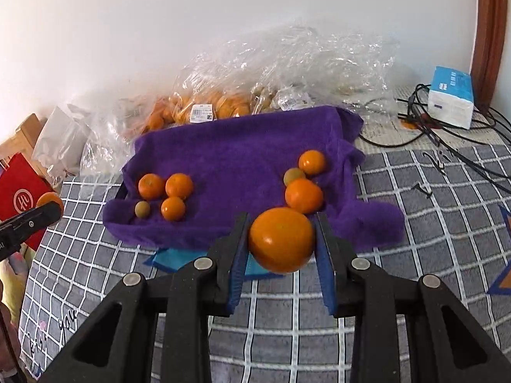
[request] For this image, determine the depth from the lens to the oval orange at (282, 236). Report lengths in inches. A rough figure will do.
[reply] 4 in
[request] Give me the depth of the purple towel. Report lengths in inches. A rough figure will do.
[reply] 14 in
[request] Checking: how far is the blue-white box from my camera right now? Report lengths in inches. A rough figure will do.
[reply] 13 in
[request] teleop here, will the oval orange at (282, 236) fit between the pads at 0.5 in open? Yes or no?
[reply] no
